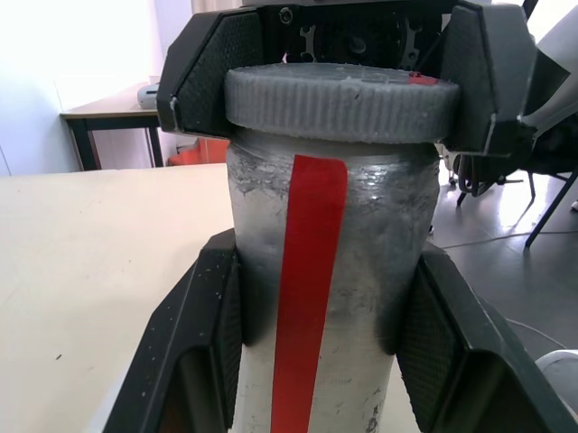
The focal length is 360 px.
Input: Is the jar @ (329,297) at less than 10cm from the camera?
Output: Yes
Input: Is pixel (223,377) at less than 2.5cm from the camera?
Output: No
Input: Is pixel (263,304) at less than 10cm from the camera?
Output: Yes
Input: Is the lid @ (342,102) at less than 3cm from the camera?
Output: No
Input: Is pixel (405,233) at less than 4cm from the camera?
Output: No
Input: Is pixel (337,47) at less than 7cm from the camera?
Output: No
